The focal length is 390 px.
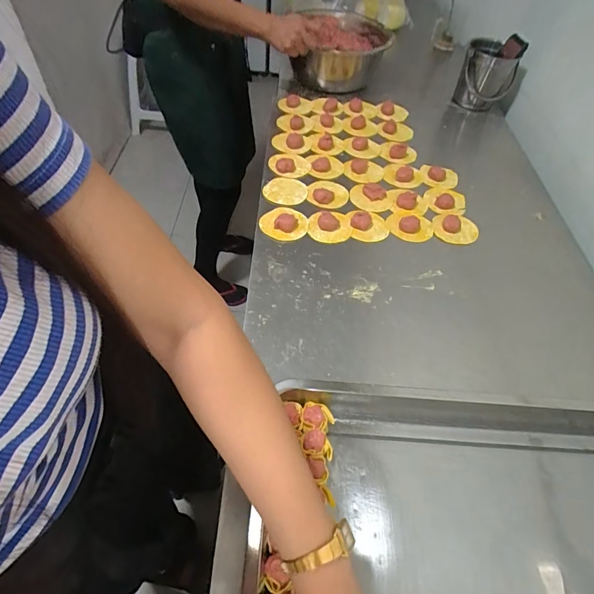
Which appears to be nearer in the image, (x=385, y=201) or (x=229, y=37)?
(x=385, y=201)

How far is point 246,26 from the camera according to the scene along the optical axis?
0.866 metres

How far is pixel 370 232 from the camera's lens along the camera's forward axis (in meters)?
0.705

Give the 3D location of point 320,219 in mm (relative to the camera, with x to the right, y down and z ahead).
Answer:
(43, -140, 706)

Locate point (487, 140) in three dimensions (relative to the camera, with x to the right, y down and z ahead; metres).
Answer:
(0.428, -0.351, 0.883)

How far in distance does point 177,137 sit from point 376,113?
0.569m

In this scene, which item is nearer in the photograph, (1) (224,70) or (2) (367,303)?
(2) (367,303)

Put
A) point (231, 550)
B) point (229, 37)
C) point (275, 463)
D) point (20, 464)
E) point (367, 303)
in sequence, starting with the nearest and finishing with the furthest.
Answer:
point (20, 464) < point (275, 463) < point (231, 550) < point (367, 303) < point (229, 37)

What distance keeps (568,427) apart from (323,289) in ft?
1.226

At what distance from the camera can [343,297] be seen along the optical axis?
615mm

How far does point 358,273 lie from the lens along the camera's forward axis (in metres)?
0.640

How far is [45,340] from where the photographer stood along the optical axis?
0.580 ft

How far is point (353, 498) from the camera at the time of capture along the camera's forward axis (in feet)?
1.464

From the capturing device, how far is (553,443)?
0.495m

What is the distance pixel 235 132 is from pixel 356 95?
1.363ft

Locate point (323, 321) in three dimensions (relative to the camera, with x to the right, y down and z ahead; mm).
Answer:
(39, 36, 581)

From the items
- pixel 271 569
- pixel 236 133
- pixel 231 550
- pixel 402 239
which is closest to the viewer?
pixel 271 569

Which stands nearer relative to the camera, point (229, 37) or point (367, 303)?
point (367, 303)

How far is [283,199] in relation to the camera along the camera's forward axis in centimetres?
74.3

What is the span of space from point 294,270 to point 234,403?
38.2 cm

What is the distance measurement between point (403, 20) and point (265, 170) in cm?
80.5

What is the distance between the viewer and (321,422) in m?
0.461

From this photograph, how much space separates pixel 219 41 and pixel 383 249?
778 millimetres
